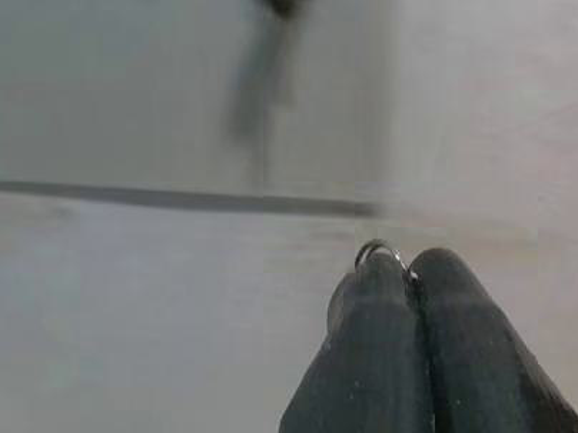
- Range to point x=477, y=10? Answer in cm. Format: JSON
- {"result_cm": 31.5}
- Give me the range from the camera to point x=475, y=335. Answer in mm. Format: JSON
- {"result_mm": 67}
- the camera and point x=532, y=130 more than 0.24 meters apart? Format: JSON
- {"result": true}
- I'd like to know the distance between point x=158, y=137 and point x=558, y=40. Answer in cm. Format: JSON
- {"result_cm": 23.6}
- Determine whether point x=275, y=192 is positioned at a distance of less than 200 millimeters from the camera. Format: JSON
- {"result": false}
